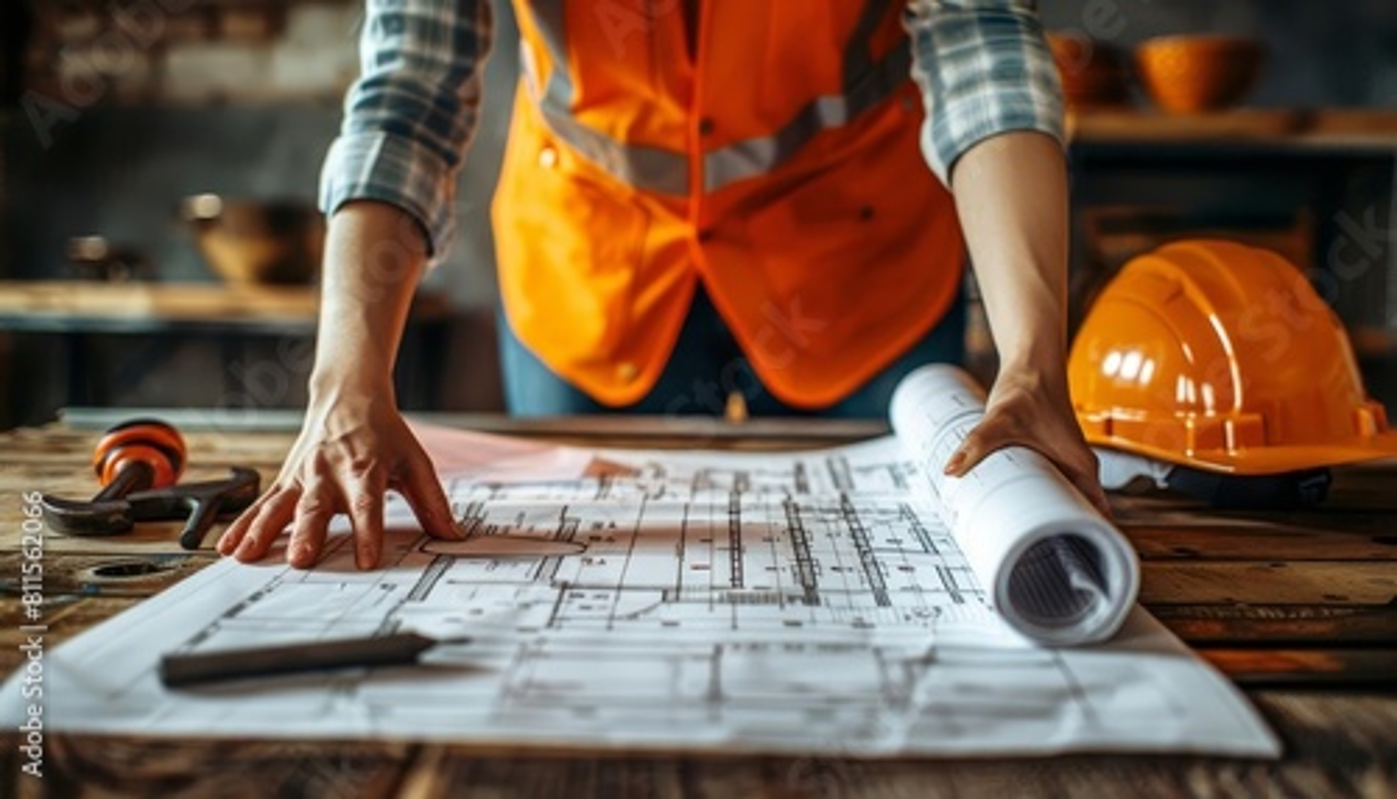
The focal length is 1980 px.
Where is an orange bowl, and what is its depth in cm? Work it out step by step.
Pixel: (1197, 71)
Endpoints: (1138, 74), (1258, 68)
Apparent size = √((1258 − 1138)² + (74 − 68)²) = 120 px
Actual size ≈ 21.0 cm
Depth = focal length × actual size ÷ apparent size = 1980 × 21.0 ÷ 120 = 346.5 cm
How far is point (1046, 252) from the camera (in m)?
1.55
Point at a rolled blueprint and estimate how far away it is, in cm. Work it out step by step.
Pixel: (1018, 521)
Endpoints: (903, 381), (1110, 635)
Apparent size = √((1110 − 903)² + (635 − 381)²) = 328 px
Actual size ≈ 20.4 cm
Depth = focal length × actual size ÷ apparent size = 1980 × 20.4 ÷ 328 = 123.1 cm
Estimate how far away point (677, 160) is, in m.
1.95
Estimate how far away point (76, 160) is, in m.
4.32
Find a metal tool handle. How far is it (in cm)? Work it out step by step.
Pixel: (291, 657)
Endpoints: (160, 671), (434, 643)
Apparent size = √((434 − 160)² + (671 − 643)²) = 275 px
Actual size ≈ 15.6 cm
Depth = focal length × actual size ÷ apparent size = 1980 × 15.6 ÷ 275 = 112.3 cm
